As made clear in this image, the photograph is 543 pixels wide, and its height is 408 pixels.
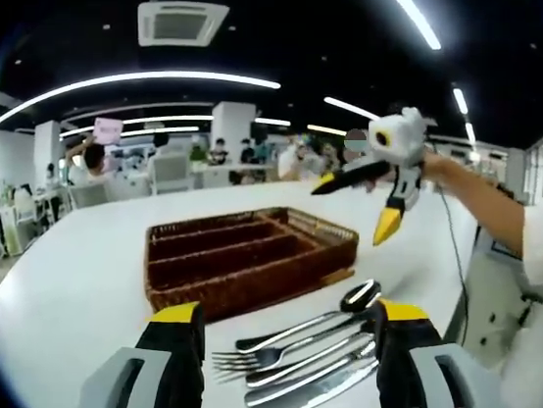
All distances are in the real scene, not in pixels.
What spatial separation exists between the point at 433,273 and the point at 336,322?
0.781 feet

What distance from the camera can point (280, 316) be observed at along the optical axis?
225 mm

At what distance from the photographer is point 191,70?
2.90m

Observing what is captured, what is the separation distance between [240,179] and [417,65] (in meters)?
3.55

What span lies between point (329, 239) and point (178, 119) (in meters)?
4.83

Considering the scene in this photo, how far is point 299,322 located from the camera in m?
0.21

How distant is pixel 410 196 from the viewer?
0.21m

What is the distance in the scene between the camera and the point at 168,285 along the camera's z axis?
0.26m

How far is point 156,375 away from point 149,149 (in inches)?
182.42

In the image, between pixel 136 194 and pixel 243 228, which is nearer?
pixel 243 228

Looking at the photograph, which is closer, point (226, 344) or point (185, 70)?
point (226, 344)

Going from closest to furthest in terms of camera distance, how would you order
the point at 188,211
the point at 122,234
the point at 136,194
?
the point at 122,234
the point at 188,211
the point at 136,194

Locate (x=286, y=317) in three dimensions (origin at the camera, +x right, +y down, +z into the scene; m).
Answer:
(0.018, 0.136, 0.224)

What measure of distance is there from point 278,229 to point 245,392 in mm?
311

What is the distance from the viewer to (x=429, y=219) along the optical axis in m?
0.61

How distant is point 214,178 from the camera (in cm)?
280.7

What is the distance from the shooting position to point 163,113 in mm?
3968

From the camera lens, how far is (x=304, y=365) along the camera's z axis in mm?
151

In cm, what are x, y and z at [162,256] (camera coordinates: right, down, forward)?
(-19.8, 9.1, 32.9)

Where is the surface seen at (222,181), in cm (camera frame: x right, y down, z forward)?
(-69.9, -31.6, 287.6)

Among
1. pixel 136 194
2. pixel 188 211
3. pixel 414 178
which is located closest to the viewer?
pixel 414 178

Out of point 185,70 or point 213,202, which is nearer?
point 213,202

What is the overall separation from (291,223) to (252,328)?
351 mm
